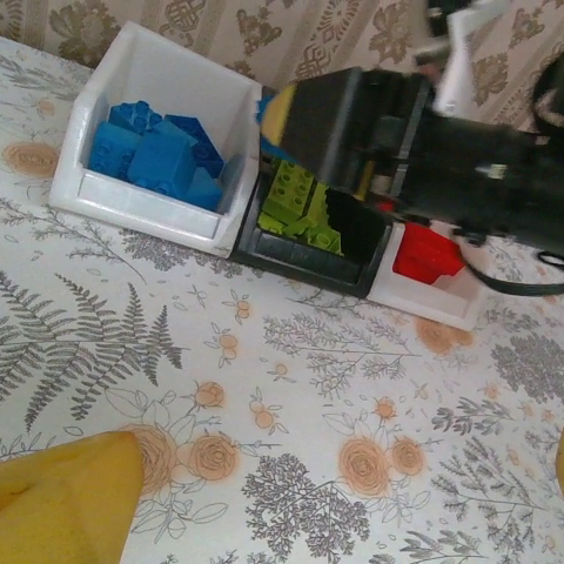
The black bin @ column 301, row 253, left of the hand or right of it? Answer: Left.
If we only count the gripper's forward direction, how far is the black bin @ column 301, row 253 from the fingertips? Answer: About 271 mm.
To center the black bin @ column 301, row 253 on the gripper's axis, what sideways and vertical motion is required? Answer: 34 mm left, then 67 mm down.
